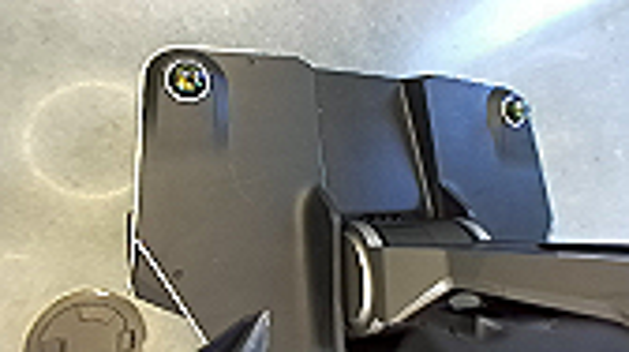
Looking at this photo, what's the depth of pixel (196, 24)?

Approximately 73.3 cm

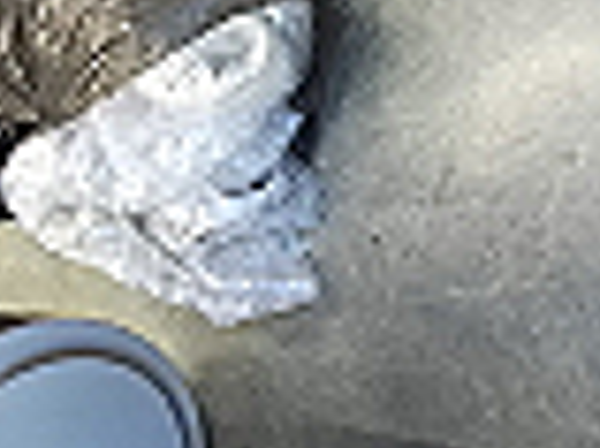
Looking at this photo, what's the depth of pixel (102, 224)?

Approximately 49.5 cm

